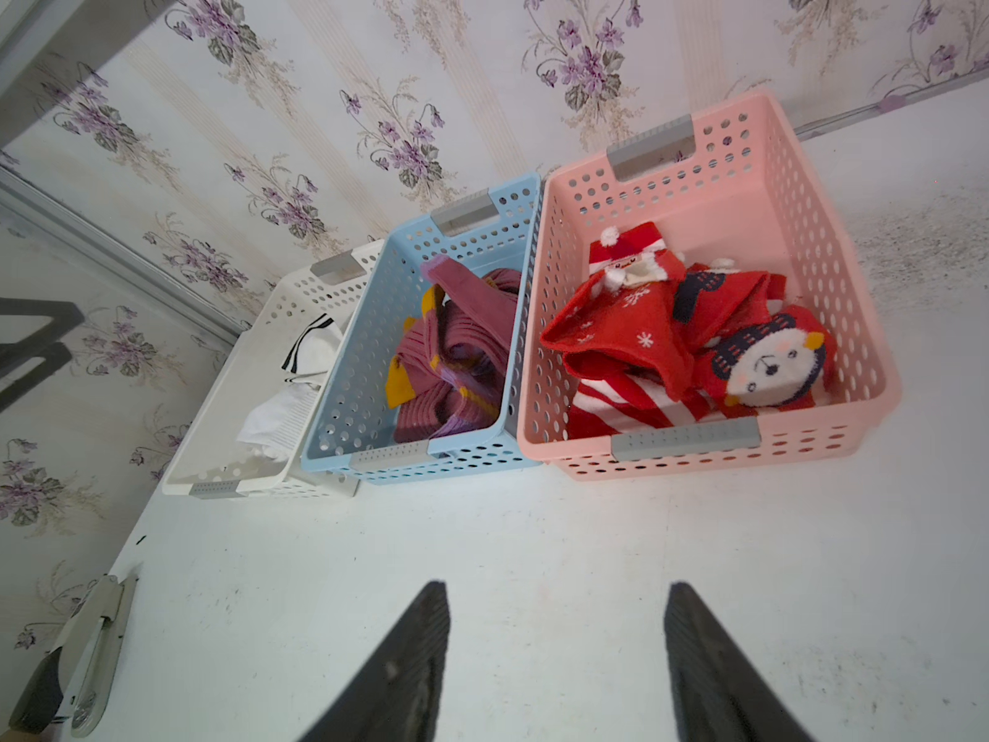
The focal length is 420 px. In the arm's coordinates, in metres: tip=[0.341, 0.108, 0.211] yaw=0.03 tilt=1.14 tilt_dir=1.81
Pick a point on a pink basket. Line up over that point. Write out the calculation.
Pink basket: pixel (737, 202)
Going straight down, the gripper lands at: (696, 661)
Gap right in the picture ≈ 0.110 m
Gap up in the picture ≈ 0.352 m
Picture right, in the arm's axes = (cos(yaw), sin(yaw)) = (cos(0.03), sin(0.03)) = (1.000, 0.030)
Picture up, in the arm's axes = (-sin(yaw), cos(yaw)) = (-0.030, 1.000)
Move = gap right × picture right + gap up × picture up = 0.110 × (1.000, 0.030) + 0.352 × (-0.030, 1.000) = (0.099, 0.355) m
Goal = tip + move = (0.341, 0.108) + (0.099, 0.355) = (0.440, 0.463) m
Length of the move = √(0.099² + 0.355²) = 0.369 m
Lined up already (within 0.02 m)? 0.369 ≥ 0.02, so no
